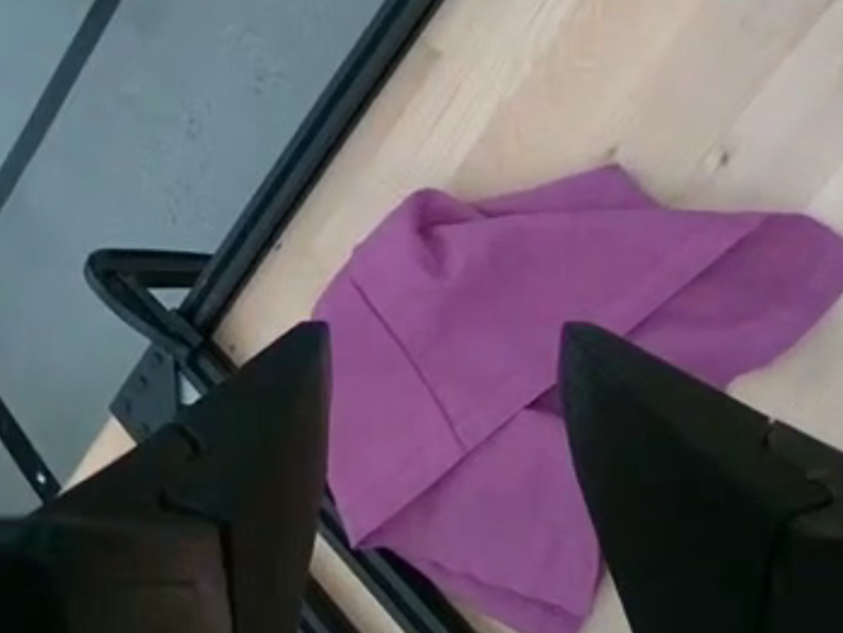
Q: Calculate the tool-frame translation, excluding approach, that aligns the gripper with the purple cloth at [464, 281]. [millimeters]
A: Shift 30 millimeters right and 96 millimeters down.
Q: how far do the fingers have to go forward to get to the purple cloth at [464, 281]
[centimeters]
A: 24.5 centimeters forward.
